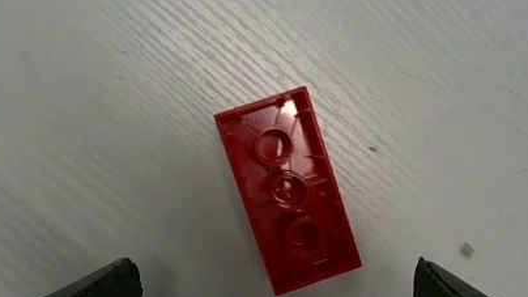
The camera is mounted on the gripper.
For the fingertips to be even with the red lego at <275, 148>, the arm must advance 4.2 cm.
